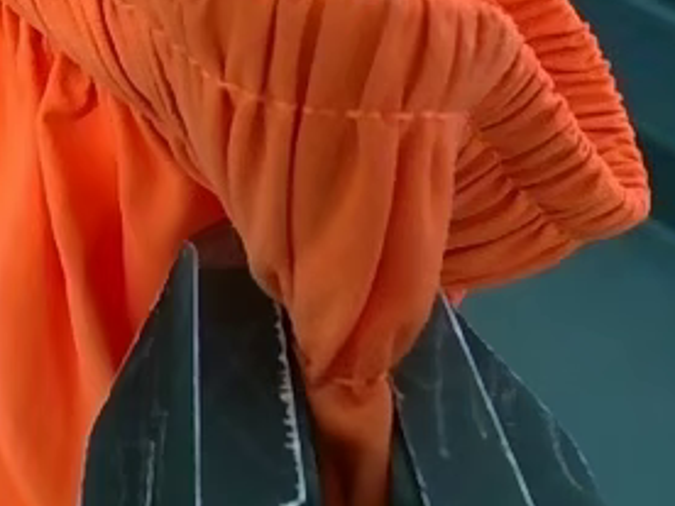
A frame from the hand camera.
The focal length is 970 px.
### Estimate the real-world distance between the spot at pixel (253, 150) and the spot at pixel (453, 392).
They're about 0.8 inches apart.

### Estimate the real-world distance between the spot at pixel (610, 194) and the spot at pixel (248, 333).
They're about 1.3 inches apart.

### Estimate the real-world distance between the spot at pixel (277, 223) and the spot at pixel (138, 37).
They're about 0.6 inches apart.

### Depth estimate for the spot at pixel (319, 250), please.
Around 2.5 inches.

